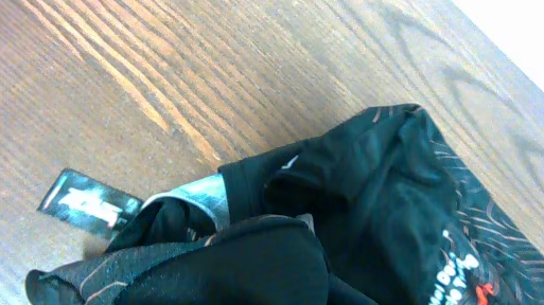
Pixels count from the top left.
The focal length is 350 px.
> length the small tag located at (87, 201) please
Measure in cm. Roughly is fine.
5
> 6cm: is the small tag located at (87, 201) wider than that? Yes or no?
No.
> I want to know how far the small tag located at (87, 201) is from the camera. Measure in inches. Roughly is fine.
8
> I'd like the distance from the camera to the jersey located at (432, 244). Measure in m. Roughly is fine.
0.28
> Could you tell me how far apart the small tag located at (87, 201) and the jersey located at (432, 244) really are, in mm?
252
